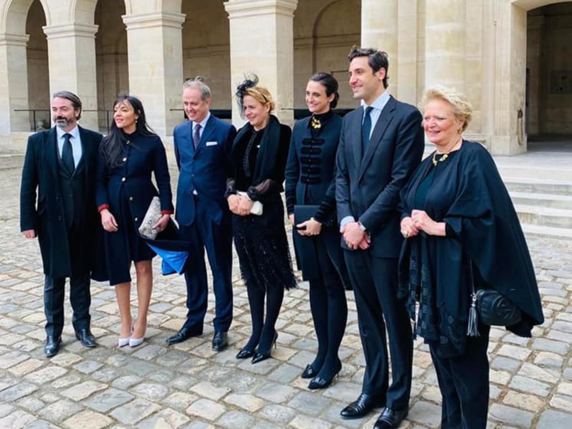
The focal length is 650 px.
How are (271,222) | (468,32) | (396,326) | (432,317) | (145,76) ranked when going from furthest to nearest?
(145,76)
(468,32)
(271,222)
(396,326)
(432,317)

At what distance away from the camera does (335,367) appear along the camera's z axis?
4211 millimetres

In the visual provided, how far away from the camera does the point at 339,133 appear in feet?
13.1

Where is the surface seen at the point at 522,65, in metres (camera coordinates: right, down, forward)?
(4.46, -2.80, 12.27)

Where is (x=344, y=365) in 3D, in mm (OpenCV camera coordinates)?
(408, 1051, 4547)

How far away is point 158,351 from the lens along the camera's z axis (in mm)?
4883

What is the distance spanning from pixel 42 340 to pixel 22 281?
2.00 metres

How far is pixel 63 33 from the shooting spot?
18250 millimetres

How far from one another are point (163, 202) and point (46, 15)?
52.1ft

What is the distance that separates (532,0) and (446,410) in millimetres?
9959

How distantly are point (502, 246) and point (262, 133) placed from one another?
2027mm

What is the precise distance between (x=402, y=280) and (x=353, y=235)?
0.38 m

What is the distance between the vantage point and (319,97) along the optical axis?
3961 millimetres

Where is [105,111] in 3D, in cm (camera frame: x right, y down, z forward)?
(-618, -355, 2234)

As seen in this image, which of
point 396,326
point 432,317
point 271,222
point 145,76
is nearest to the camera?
point 432,317

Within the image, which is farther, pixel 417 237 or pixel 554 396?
pixel 554 396

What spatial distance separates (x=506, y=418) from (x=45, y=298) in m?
3.46

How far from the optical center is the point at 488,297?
112 inches

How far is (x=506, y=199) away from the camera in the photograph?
2.93m

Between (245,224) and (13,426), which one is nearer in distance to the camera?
(13,426)

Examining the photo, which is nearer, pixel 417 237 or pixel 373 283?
pixel 417 237

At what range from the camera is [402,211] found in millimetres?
3314

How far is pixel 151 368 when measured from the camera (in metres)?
4.57
